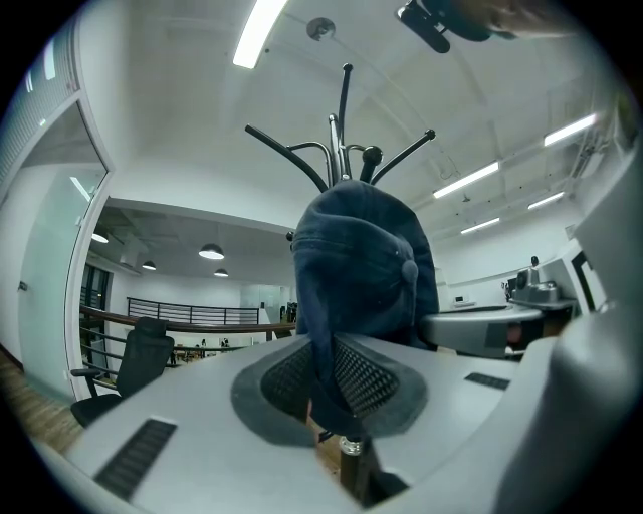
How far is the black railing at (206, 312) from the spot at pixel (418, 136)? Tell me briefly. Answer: It's about 24.7 ft.
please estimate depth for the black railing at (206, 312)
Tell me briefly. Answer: Maybe 15.3 ft.
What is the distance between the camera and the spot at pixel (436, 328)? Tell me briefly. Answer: Around 0.3 ft.
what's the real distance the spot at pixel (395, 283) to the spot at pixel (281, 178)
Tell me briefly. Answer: I'd say 7.7 ft.
